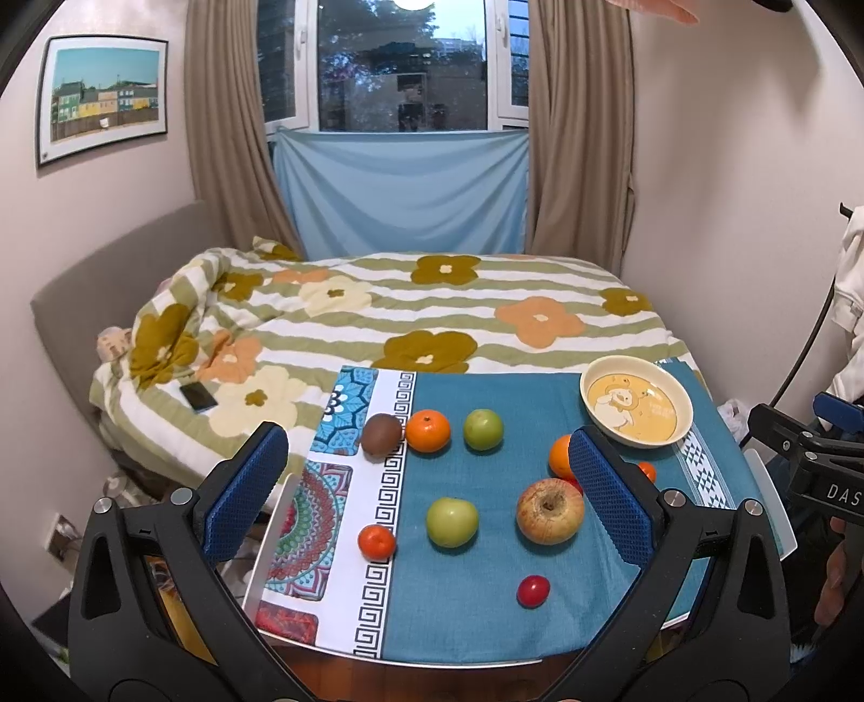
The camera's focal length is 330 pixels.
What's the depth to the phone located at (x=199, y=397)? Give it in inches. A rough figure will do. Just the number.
28
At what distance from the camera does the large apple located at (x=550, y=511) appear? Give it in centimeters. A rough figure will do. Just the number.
28
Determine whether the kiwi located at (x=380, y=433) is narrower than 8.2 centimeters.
yes
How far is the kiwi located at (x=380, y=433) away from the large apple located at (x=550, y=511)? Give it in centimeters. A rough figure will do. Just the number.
22
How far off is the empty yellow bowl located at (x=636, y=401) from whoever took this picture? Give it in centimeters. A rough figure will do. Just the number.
45
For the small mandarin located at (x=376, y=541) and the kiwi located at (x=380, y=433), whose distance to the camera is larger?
kiwi
